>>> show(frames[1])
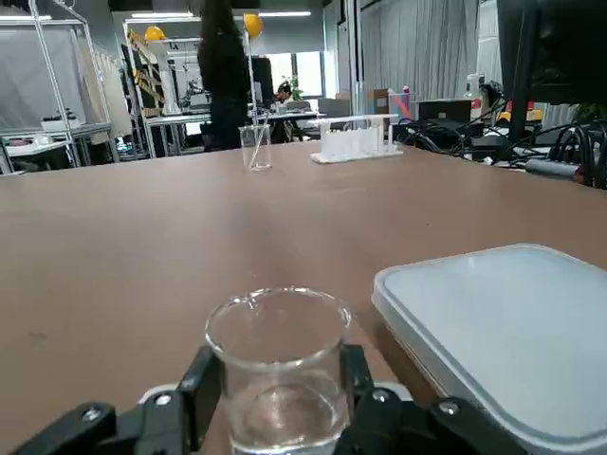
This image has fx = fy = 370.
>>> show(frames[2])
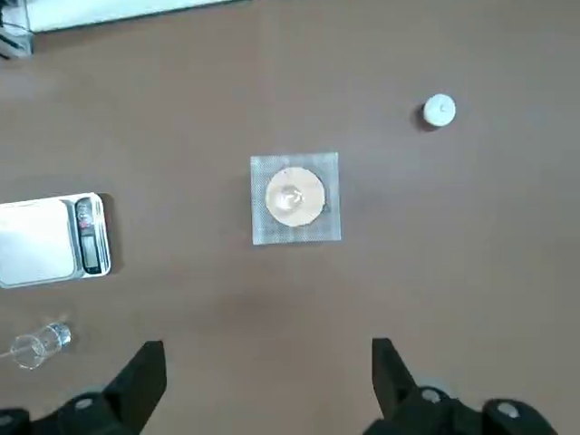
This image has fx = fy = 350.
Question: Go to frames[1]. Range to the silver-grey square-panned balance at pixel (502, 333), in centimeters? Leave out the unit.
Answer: 18.4

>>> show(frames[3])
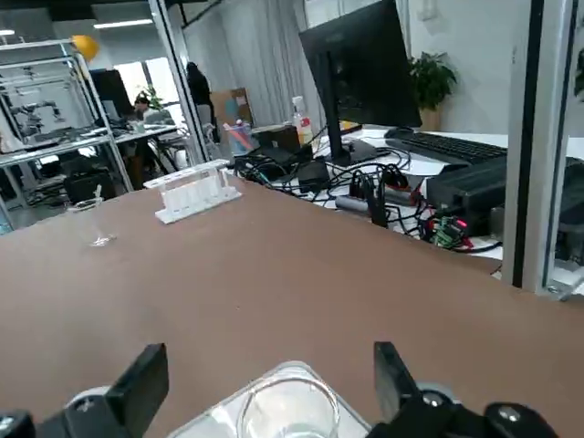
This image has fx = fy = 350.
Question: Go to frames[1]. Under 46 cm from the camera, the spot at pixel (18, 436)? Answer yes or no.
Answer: Yes

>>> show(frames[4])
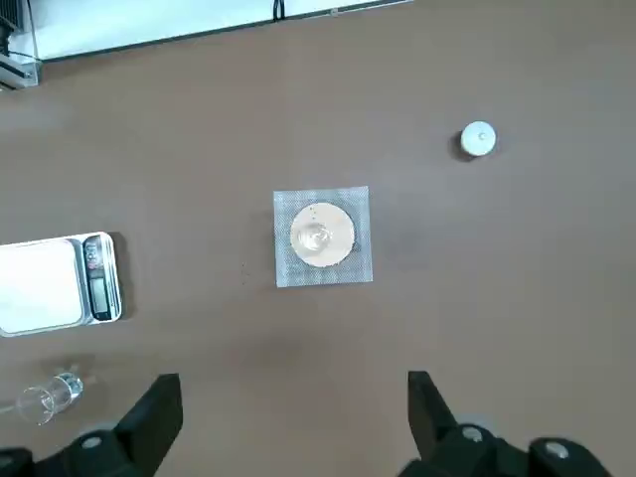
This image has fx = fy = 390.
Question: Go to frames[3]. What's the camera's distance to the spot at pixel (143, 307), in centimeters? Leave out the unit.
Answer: 53.9

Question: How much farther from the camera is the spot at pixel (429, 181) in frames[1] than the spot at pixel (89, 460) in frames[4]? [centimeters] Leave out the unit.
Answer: 55.5

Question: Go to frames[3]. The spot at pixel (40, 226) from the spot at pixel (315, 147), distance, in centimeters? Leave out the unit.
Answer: 93.8

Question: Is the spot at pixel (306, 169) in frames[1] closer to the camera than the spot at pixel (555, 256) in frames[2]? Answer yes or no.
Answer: No

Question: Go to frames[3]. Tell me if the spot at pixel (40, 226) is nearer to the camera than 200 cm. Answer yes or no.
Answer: Yes

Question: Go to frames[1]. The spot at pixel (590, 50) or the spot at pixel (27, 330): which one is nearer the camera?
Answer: spot at pixel (27, 330)

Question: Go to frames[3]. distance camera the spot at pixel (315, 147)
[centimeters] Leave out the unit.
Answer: 133.0

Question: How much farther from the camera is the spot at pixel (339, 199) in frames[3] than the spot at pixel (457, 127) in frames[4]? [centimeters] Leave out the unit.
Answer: 14.3

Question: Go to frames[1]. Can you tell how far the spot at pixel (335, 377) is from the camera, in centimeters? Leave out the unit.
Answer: 14.0

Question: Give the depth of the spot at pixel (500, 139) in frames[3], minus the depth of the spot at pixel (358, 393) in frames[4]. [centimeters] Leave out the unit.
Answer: 40.1

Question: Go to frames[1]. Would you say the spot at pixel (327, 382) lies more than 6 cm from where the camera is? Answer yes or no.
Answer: Yes

